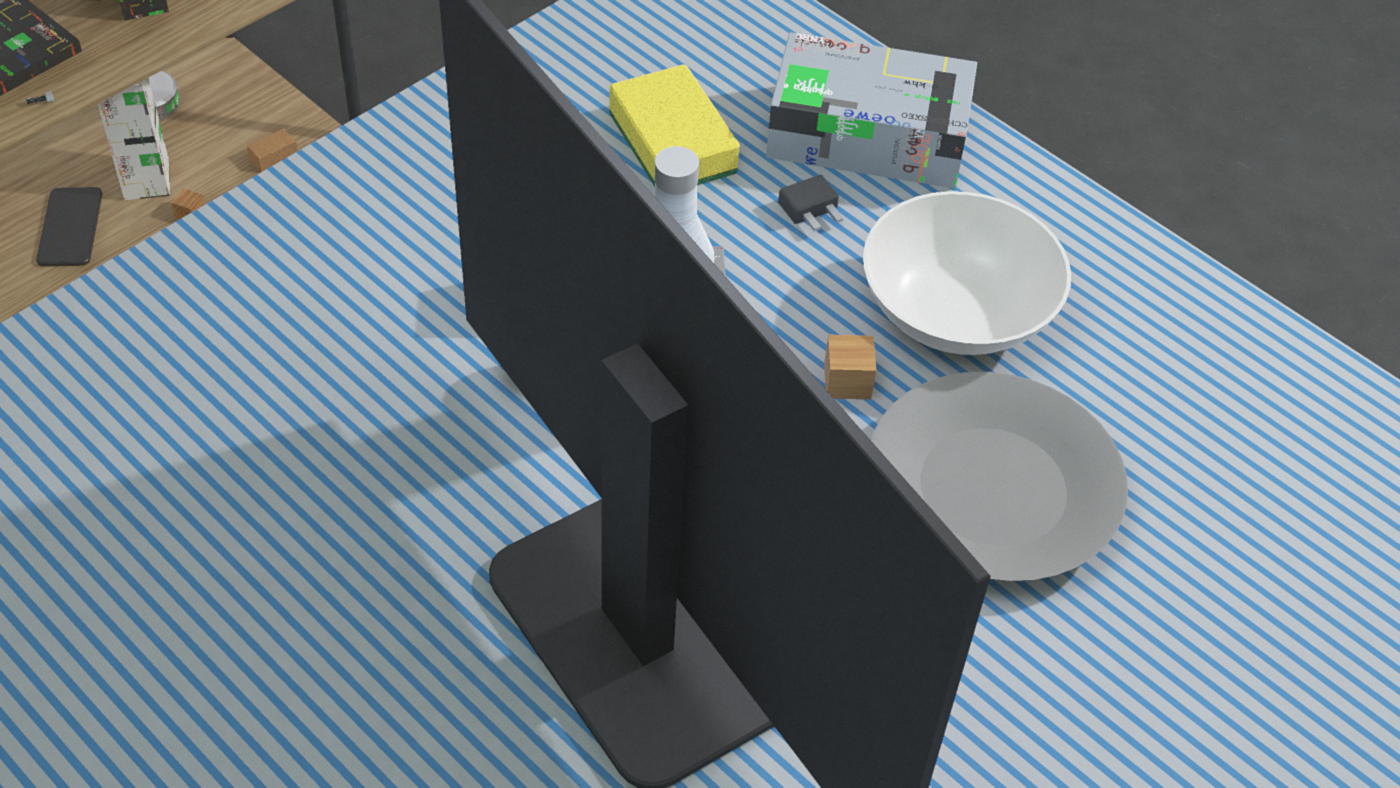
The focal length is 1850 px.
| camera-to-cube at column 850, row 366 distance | 4.6 ft. |
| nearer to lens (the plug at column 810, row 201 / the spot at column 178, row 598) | The spot at column 178, row 598. |
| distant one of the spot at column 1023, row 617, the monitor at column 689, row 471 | The spot at column 1023, row 617. |
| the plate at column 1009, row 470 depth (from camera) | 4.6 ft. |
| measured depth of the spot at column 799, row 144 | 5.2 ft. |
